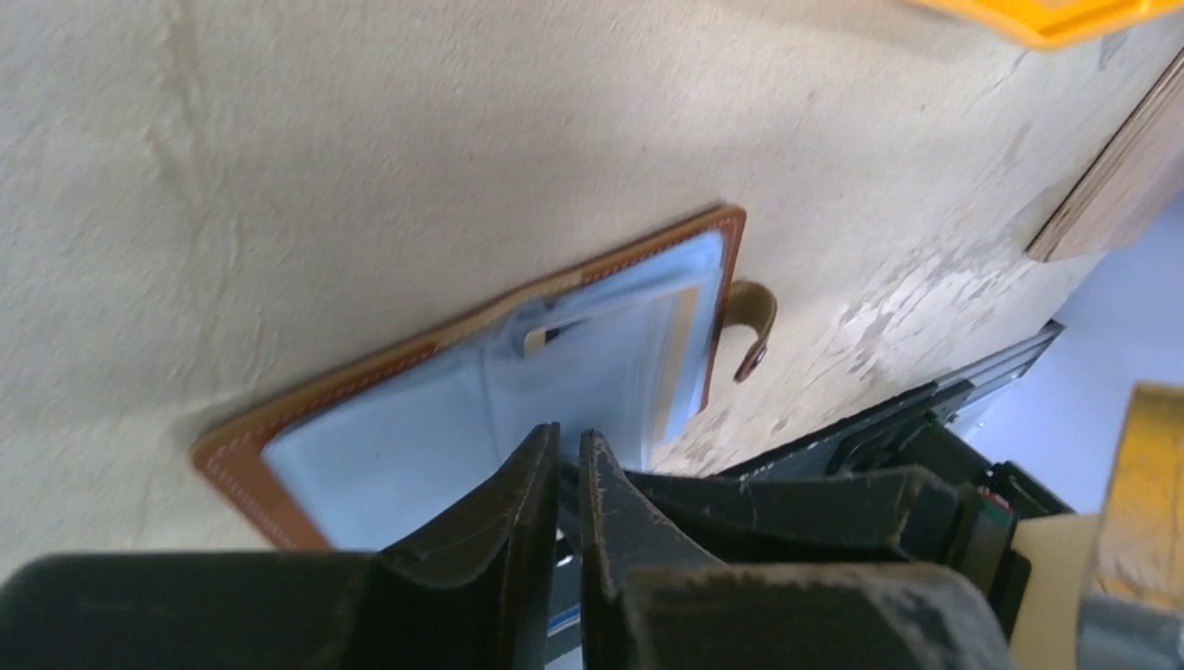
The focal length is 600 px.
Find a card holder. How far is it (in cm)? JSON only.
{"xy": [346, 461], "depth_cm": 16.1}
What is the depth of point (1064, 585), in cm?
10.7
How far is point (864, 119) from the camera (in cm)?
20.1
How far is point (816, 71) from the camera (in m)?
0.172
